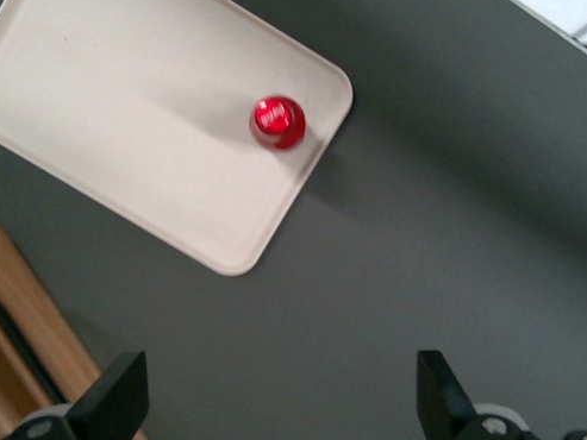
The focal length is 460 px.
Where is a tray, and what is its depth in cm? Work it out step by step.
Position in the image: (123, 73)
Edge pixels: (2, 3), (304, 183)
Span in pixels = √((304 − 2)² + (183 − 3)²) = 352 px
Physical span ≈ 38.3 cm
Distance from the camera = focal length × physical span ÷ span in pixels = 460 × 38.3 ÷ 352 = 50.1 cm
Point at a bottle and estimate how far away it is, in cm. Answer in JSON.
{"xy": [278, 123], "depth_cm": 37.7}
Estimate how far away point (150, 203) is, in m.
0.521
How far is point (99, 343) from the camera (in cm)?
53.5
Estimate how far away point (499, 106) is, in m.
0.526
